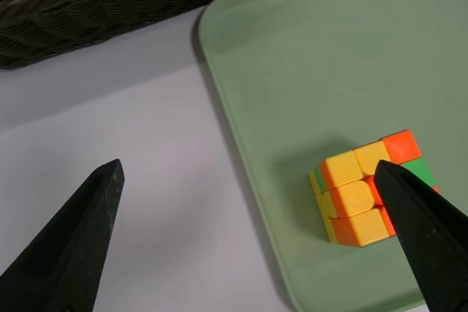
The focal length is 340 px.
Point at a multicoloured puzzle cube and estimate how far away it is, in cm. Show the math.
Location: (358, 226)
Endpoints: (358, 147), (390, 235)
Size in pixels = sqrt((390 - 358)**2 + (235 - 147)**2) = 94 px
Actual size ~ 5.4 cm
Distance = focal length * actual size / size in pixels = 340 * 5.4 / 94 = 19.5 cm
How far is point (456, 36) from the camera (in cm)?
26.9
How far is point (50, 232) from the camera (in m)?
0.085
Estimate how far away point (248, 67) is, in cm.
27.2
